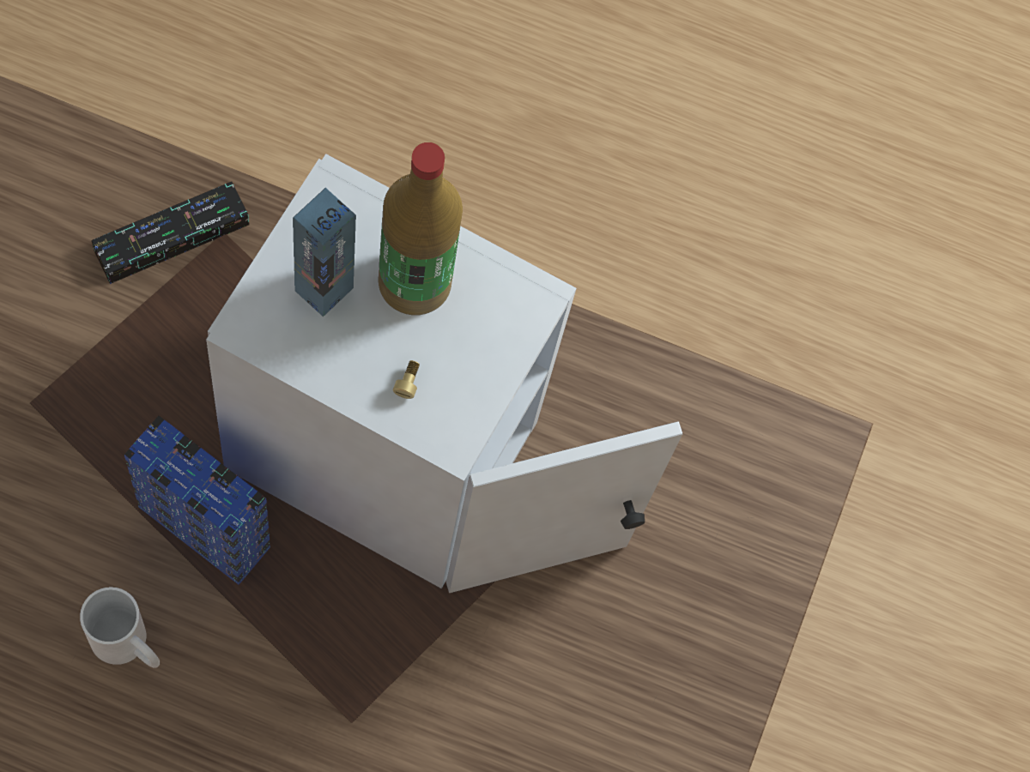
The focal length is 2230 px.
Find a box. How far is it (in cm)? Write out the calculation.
Location: (170, 232)
Edges: (99, 262), (242, 202)
Apparent size = √((242 - 99)² + (262 - 202)²) = 155 px
True size ≈ 18.9 cm
Depth = focal length × true size / apparent size = 2230 × 18.9 / 155 = 271.9 cm
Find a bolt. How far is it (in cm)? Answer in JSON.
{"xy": [407, 382], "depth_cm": 223.7}
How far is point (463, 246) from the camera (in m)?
2.315
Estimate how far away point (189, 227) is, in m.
2.740
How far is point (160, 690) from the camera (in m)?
2.587
